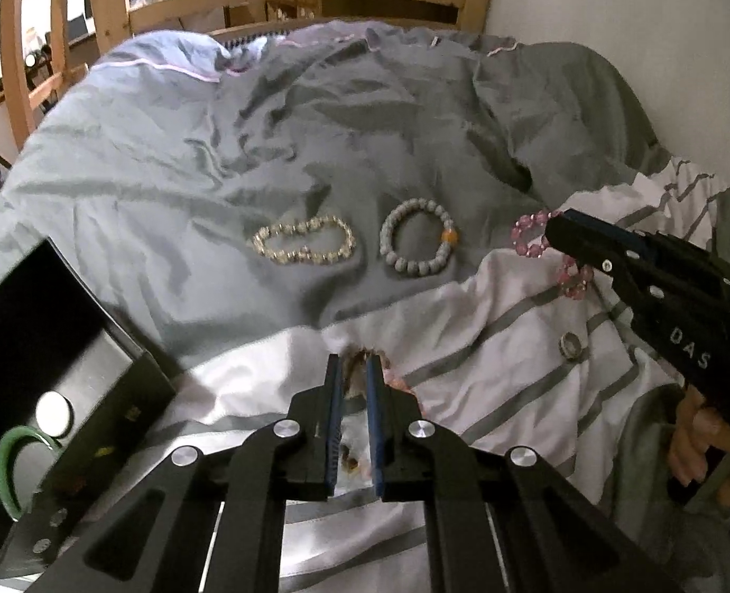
The surface at 196,405 has a depth from the camera of 152 millimetres.
Of the surface at 393,410 and the surface at 431,75, the one nearer the lens is the surface at 393,410.
The Euclidean distance from the surface at 390,436 to the surface at 196,405 measures 124 millimetres.
Along the camera's viewing axis, the surface at 390,436 is 78 millimetres out.
The depth of the surface at 317,418 is 84 millimetres.
The depth at the surface at 163,422 is 142 millimetres.
The estimated depth of the surface at 225,328 from the camera is 169 millimetres.
